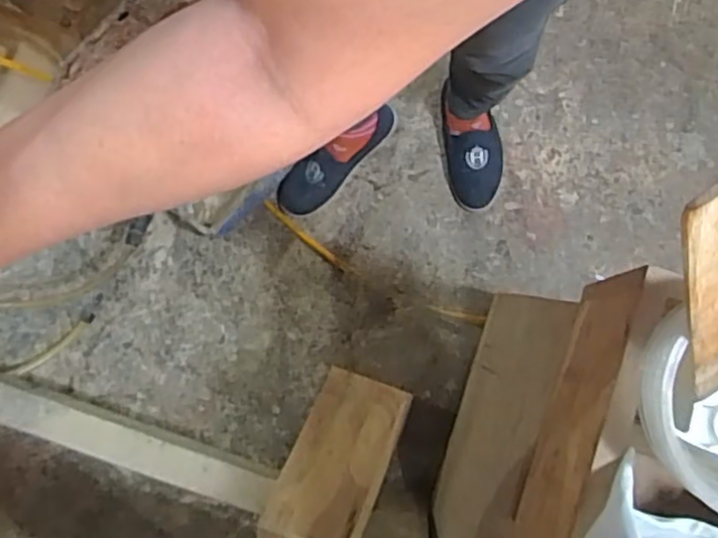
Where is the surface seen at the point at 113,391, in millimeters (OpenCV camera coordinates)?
(-385, 184, 1202)

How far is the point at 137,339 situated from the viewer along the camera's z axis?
1.211 meters

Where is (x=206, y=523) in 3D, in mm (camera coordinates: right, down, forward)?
(-226, 380, 1167)

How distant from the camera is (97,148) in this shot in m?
0.295

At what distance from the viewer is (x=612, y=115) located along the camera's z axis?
1.146 m

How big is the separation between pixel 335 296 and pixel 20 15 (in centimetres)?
76.6

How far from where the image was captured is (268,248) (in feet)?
3.948

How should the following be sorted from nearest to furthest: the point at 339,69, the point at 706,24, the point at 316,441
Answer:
the point at 339,69 < the point at 316,441 < the point at 706,24

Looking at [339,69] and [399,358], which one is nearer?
[339,69]

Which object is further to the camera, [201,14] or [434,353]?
[434,353]

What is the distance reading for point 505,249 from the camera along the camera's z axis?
115.8cm

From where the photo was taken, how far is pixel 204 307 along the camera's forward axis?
120.6 centimetres

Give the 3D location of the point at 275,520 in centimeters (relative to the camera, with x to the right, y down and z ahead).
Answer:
(-9.7, 30.7, 94.1)

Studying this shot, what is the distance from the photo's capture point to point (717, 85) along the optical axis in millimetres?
1123

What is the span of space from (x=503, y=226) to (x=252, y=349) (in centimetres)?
46.2

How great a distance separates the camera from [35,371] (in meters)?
1.204

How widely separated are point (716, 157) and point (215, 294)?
89.1cm

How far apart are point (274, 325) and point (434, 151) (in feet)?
1.308

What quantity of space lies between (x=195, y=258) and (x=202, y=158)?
95.3 cm

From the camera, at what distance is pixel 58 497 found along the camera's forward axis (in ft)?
3.959

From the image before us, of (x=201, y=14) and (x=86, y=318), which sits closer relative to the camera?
(x=201, y=14)

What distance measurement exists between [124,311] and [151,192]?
96.3 centimetres

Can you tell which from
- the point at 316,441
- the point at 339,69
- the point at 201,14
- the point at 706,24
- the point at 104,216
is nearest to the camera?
the point at 339,69
